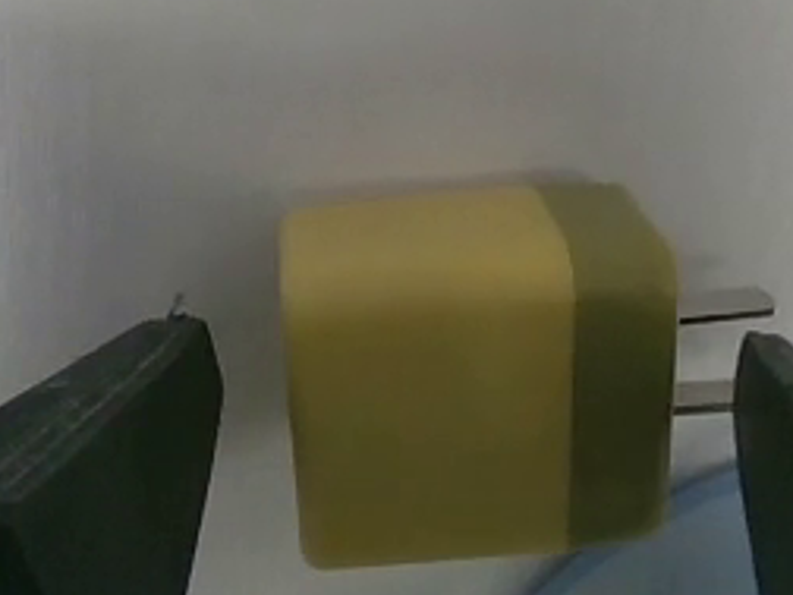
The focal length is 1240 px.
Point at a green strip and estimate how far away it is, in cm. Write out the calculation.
Location: (621, 266)
Edge pixels: (603, 187), (634, 532)
Span in the image = sqrt((634 - 603)**2 + (532 - 187)**2) = 346 px
Physical span ~ 4.2 cm
Depth = focal length * physical span / span in the image = 1240 * 4.2 / 346 = 15.1 cm
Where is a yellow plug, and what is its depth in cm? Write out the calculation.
Location: (476, 335)
Edge pixels: (291, 386), (674, 359)
Span in the image = sqrt((674 - 291)**2 + (386 - 359)**2) = 384 px
Physical span ~ 4.3 cm
Depth = focal length * physical span / span in the image = 1240 * 4.3 / 384 = 13.9 cm
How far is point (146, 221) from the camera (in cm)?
15.0
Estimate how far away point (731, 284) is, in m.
0.171
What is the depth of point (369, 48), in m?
0.148
